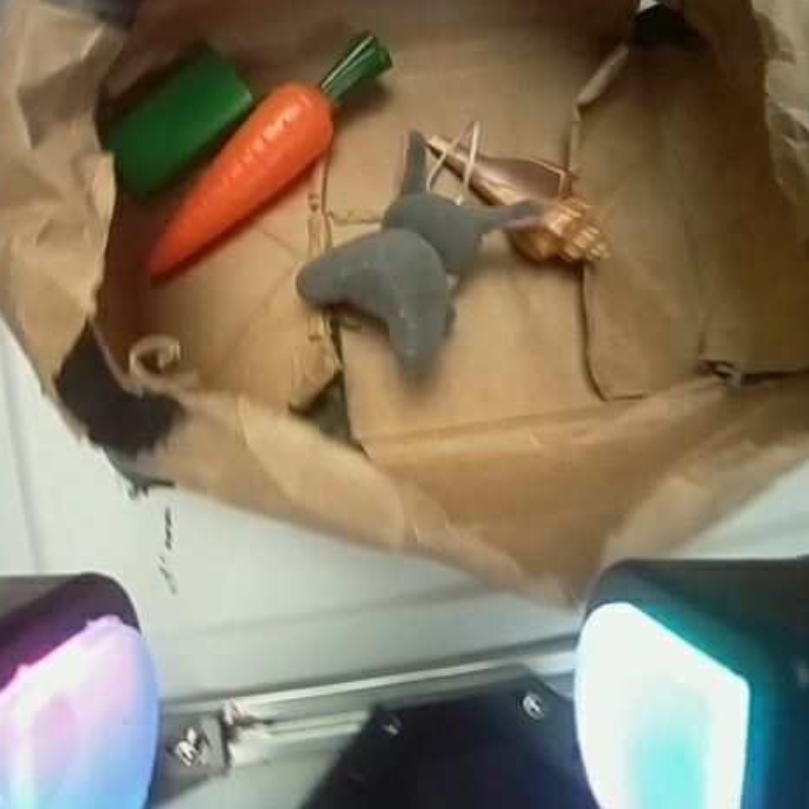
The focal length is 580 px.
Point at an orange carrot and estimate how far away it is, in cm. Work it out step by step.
Location: (283, 137)
Opposite edges: (149, 270), (378, 42)
Apparent size = √((378 - 149)² + (270 - 42)²) = 323 px
Real size ≈ 12.6 cm
Distance = focal length · real size / apparent size = 580 · 12.6 / 323 = 22.6 cm
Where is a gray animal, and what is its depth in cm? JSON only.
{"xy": [388, 271], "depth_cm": 19.6}
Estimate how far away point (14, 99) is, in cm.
13.8
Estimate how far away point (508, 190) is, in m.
0.23
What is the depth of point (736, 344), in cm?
22.1
